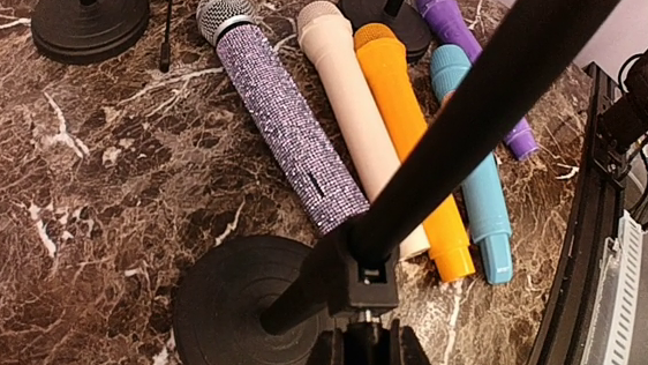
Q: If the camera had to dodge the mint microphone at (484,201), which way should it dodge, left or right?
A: left
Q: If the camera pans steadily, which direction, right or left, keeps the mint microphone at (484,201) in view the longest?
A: right
